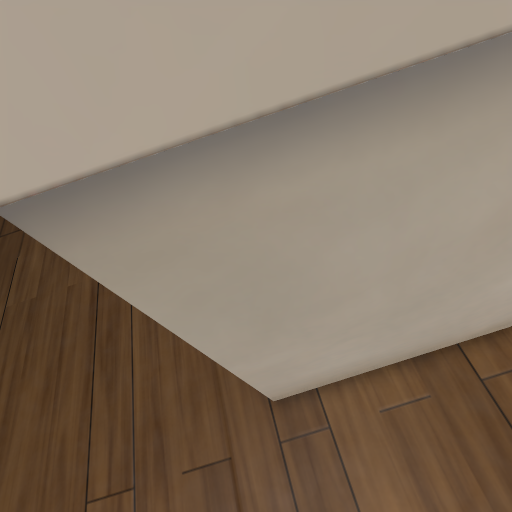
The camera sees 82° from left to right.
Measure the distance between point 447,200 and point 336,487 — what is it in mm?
738

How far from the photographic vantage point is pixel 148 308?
0.692ft

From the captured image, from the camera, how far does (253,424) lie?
0.76 m

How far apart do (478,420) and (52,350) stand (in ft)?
4.11

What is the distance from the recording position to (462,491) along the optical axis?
0.62 m

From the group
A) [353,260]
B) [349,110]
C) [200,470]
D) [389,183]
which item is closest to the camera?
[349,110]

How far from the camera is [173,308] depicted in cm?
22.1

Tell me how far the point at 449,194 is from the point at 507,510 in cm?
79.2

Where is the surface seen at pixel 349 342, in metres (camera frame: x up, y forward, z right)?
(-0.134, 0.453, 0.145)

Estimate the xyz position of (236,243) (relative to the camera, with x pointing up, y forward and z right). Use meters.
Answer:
(0.007, 0.175, -0.012)

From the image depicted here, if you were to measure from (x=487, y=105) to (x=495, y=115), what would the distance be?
0.037ft

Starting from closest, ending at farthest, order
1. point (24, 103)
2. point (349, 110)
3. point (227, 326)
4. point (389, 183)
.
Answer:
point (24, 103), point (349, 110), point (389, 183), point (227, 326)

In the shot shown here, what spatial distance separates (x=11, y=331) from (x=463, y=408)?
1.44 metres

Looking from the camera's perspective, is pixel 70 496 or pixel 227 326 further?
pixel 70 496

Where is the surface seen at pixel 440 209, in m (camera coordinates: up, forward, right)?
(0.032, 0.202, 0.128)

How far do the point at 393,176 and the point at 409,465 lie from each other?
77.0 cm

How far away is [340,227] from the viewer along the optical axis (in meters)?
0.19

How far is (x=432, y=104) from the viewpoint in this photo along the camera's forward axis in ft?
0.42

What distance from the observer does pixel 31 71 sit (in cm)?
2.8

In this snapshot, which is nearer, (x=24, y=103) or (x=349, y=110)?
(x=24, y=103)

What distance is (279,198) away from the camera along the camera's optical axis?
0.15 metres

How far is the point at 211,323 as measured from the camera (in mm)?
261

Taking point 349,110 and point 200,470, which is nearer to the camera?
point 349,110
